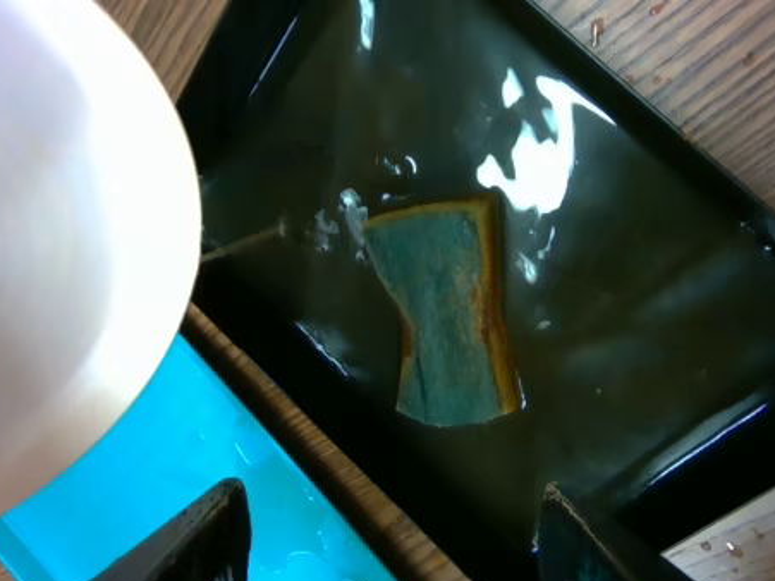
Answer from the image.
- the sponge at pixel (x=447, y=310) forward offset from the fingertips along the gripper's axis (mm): 141
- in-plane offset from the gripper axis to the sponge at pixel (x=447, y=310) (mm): right: 22; down: 28
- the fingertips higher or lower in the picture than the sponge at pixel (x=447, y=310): lower
